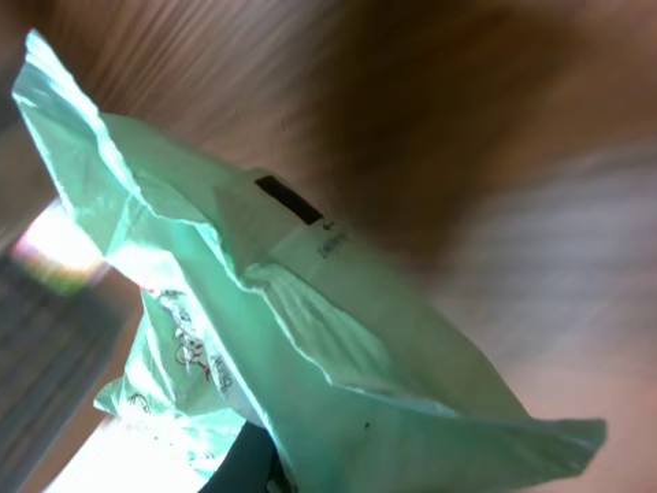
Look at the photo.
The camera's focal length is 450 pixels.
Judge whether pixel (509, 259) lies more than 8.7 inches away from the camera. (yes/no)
no
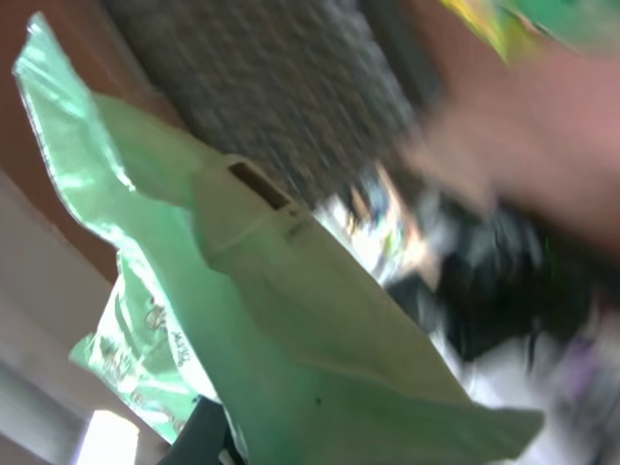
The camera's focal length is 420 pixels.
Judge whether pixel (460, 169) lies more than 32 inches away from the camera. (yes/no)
no
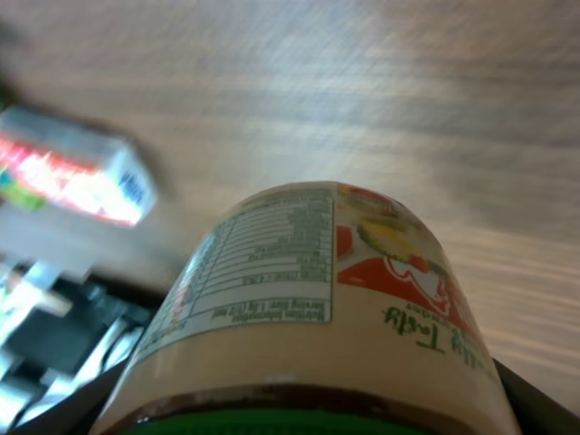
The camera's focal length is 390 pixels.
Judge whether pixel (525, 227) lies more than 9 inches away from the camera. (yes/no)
no
